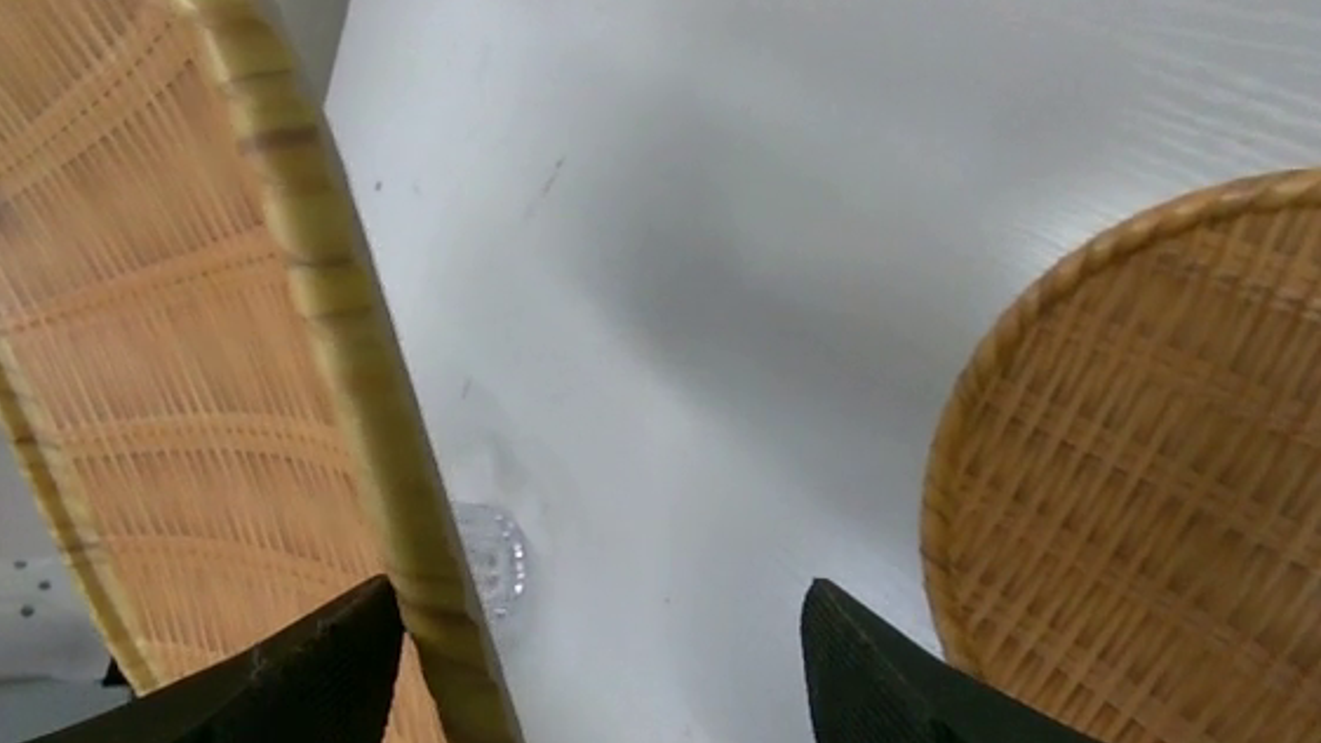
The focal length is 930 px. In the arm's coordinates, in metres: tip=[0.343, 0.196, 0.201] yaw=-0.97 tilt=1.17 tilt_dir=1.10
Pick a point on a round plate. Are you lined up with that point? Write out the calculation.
Round plate: at (1181, 483)
Spot straight below the gripper: (600, 593)
Offset right in the picture ≈ 0.029 m
Offset up in the picture ≈ 0.025 m
Picture right, in the arm's axes = (cos(yaw), sin(yaw)) = (cos(-0.97), sin(-0.97)) = (0.565, -0.825)
Picture up, in the arm's axes = (-sin(yaw), cos(yaw)) = (0.825, 0.565)
Move = offset right × picture right + offset up × picture up = 0.029 × (0.565, -0.825) + 0.025 × (0.825, 0.565) = (0.037, -0.010) m
New position = tip + move = (0.343, 0.196) + (0.037, -0.010) = (0.380, 0.186) m
Distance to move = √(0.037² + (-0.010)²) = 0.038 m
Lined up (within 0.02 m)? 0.038 ≥ 0.02, so no
